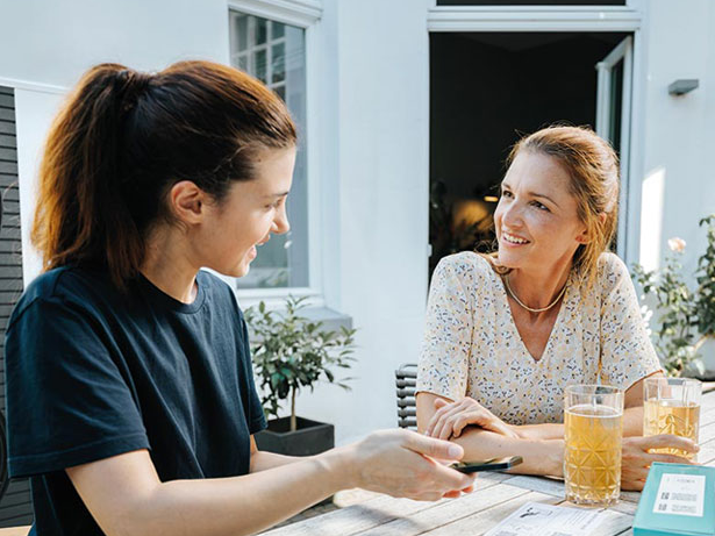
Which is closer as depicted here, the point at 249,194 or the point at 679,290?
the point at 249,194

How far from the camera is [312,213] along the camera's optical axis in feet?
11.9

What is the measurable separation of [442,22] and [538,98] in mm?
4294

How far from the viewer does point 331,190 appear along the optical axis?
361cm

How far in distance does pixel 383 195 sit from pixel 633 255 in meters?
1.45

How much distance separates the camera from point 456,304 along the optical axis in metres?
1.50

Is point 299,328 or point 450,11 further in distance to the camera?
point 450,11

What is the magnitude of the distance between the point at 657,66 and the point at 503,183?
2.57 metres

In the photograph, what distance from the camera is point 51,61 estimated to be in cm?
253

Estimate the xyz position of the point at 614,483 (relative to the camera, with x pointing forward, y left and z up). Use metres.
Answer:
(1.02, -0.40, -0.33)

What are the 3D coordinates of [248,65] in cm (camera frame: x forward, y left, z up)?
(348, 56, 104)

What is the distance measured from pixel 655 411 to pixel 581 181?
57cm

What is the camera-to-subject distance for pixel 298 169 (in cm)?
361

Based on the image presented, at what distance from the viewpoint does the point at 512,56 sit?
747 centimetres

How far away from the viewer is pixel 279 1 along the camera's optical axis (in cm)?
341

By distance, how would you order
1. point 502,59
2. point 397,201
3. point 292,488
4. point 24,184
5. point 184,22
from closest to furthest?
point 292,488 → point 24,184 → point 184,22 → point 397,201 → point 502,59

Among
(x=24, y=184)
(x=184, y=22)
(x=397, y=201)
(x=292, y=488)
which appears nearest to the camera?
(x=292, y=488)

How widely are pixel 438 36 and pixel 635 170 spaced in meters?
3.93

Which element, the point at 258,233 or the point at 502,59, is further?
the point at 502,59

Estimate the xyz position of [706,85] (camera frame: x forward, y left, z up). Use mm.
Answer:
(3591, -1907, 998)

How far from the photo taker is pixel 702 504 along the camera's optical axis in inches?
31.4

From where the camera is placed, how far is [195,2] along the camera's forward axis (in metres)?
2.98

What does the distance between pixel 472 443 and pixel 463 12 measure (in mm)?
3008
